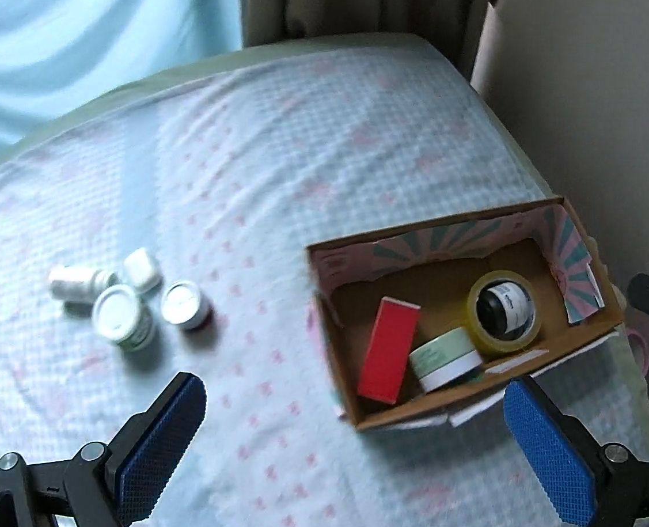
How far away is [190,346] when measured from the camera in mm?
393

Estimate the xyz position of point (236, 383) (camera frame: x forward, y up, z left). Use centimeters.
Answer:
(37.4, -13.3, 10.1)

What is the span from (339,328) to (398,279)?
0.09 metres

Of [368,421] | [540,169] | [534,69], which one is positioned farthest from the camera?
[540,169]

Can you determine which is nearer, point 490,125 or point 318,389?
point 318,389

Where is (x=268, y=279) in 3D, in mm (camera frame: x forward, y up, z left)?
(424, -19, 68)

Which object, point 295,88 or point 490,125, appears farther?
point 295,88

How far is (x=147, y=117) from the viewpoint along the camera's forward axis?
554 millimetres

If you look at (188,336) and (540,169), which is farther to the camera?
(540,169)

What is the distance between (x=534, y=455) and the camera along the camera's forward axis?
0.08 m

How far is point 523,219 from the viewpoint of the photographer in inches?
14.36

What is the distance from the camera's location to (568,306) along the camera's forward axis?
36.8 centimetres

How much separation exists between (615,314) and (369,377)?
0.937ft

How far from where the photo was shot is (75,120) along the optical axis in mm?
568

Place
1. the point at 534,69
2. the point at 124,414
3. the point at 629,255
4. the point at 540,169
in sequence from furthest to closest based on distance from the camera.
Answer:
the point at 540,169 → the point at 534,69 → the point at 629,255 → the point at 124,414

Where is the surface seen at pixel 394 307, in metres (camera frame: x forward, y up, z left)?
(0.361, -0.046, -0.072)

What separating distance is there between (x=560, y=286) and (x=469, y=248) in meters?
0.14

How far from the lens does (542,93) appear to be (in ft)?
1.94

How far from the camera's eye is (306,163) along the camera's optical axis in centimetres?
49.5

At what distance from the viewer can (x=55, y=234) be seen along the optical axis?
1.510ft

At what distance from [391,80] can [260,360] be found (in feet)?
1.70

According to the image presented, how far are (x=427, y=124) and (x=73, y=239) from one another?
59.7cm

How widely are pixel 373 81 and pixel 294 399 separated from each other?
53.4 cm
